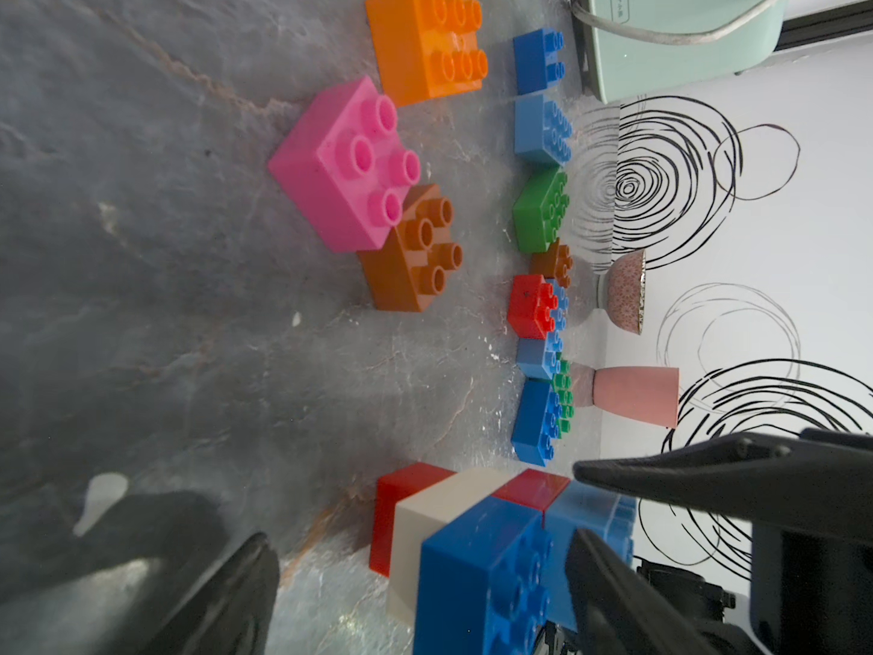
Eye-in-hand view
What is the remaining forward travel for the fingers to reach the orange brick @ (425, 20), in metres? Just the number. 0.096
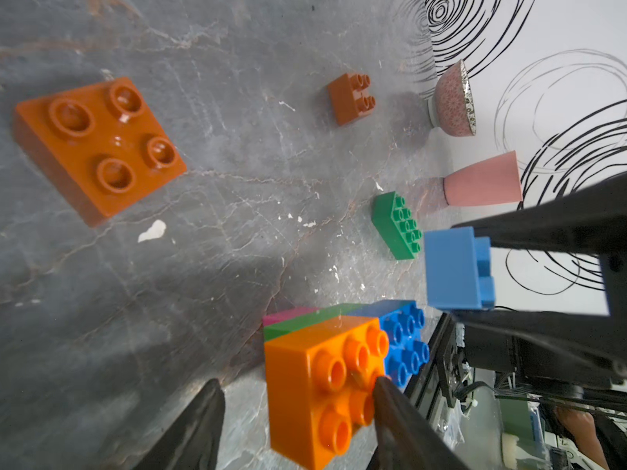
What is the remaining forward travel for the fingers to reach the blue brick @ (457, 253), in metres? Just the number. 0.034
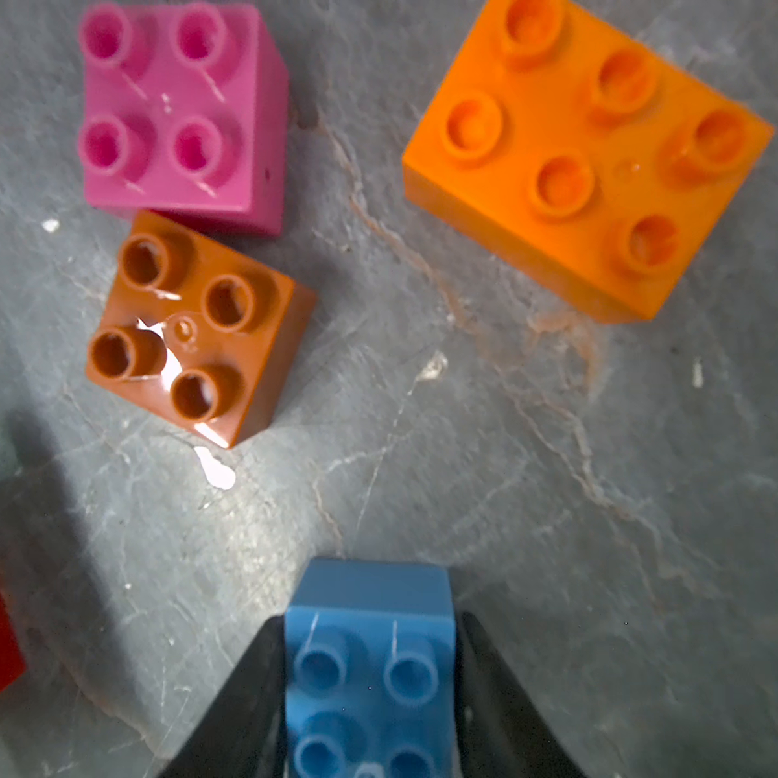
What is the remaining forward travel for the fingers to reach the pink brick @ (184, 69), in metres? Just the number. 0.026
